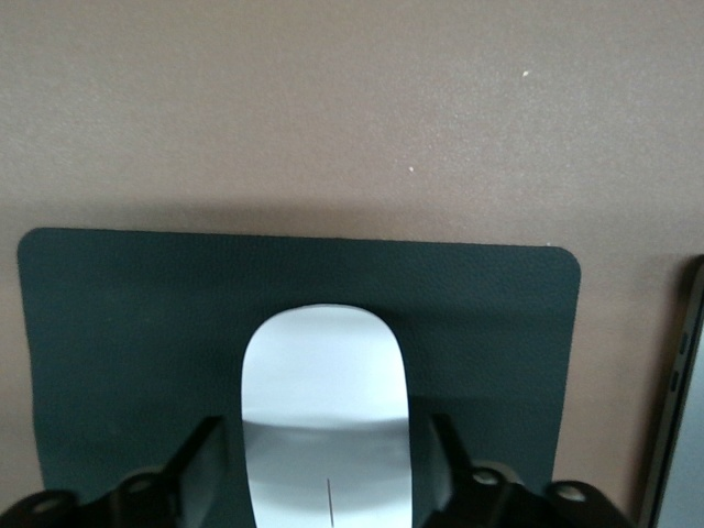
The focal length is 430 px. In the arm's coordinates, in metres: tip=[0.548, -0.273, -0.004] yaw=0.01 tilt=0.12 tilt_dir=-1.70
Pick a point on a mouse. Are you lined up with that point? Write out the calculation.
Mouse: at (325, 408)
Going straight down, the gripper lands at: (328, 429)
Offset right in the image ≈ 0.000 m
Offset up in the image ≈ 0.018 m
Image right, in the arm's axes = (cos(yaw), sin(yaw)) = (cos(0.01), sin(0.01)) = (1.000, 0.010)
Image up, in the arm's axes = (-sin(yaw), cos(yaw)) = (-0.010, 1.000)
Move = offset right * image right + offset up * image up = 0.000 * (1.000, 0.010) + 0.018 * (-0.010, 1.000) = (0.000, 0.018) m
Goal = tip + move = (0.548, -0.273) + (0.000, 0.018) = (0.548, -0.255) m
Distance to move = sqrt(0.000^2 + 0.018^2) = 0.018 m
Lined up (within 0.02 m)? 0.018 < 0.02, so yes
